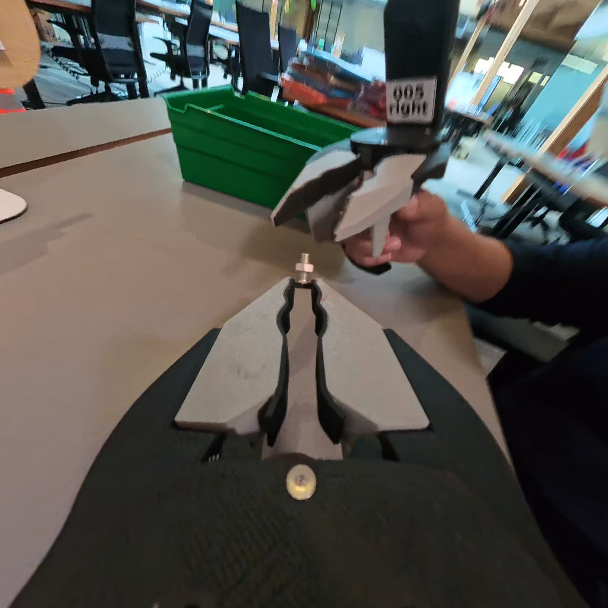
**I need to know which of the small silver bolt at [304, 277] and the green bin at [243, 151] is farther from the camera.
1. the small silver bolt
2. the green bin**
2

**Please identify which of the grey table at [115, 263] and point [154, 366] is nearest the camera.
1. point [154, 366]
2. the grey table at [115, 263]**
1

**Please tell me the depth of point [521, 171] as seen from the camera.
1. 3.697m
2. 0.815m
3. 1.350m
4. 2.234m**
4

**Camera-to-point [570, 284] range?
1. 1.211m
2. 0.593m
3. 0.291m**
3

